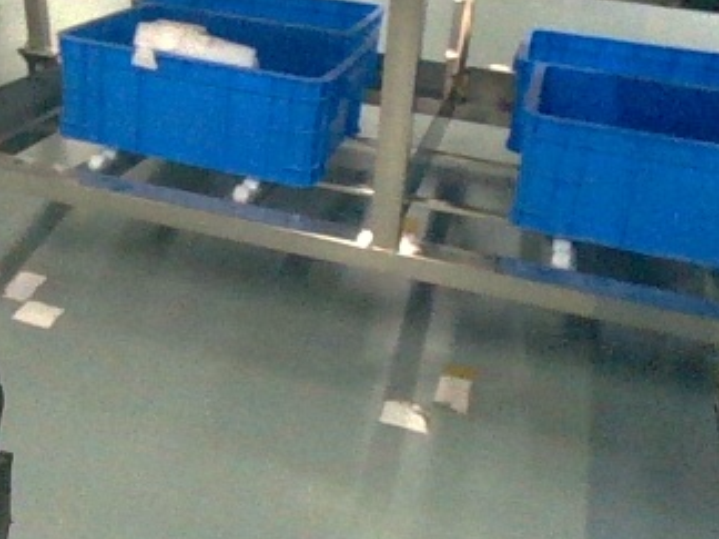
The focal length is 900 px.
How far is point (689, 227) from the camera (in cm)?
115.9
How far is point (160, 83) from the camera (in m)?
1.305
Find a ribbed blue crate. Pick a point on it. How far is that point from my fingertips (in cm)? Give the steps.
Where the fingertips would meet: pixel (375, 361), depth ≈ 10.0 cm
Ribbed blue crate: pixel (267, 123), depth ≈ 127.4 cm
Ahead = object depth − fingertip depth = 127.4 − 10.0 = 117.4 cm
Right of the fingertips ≈ -5.2 cm
Down from the fingertips ≈ -7.3 cm
Straight-line distance = √(ahead² + right² + down²) = √(117.4² + (-5.2)² + (-7.3)²) = 117.7 cm
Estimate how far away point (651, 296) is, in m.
1.113
